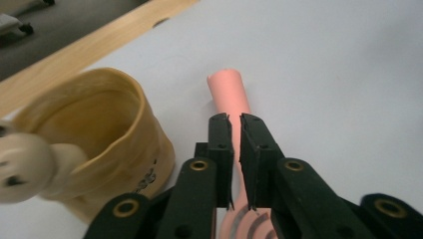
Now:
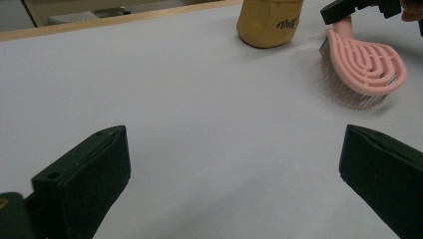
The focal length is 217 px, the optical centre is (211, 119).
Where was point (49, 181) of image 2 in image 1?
on the gripper
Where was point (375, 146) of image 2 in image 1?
on the gripper
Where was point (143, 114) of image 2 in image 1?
out of view
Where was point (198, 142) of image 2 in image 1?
out of view
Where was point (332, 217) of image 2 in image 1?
out of view
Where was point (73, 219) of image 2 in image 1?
on the gripper
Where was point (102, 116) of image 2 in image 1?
out of view
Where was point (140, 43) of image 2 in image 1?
out of view
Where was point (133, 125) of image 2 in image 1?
out of view
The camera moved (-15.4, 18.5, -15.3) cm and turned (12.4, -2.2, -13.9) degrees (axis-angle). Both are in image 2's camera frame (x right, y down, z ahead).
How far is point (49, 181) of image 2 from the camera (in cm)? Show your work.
In image 1: it moves with the camera, so can't triangulate
Depth by eye ≈ 5.4 cm
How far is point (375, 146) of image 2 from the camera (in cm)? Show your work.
In image 1: it moves with the camera, so can't triangulate
Depth by eye ≈ 7.4 cm
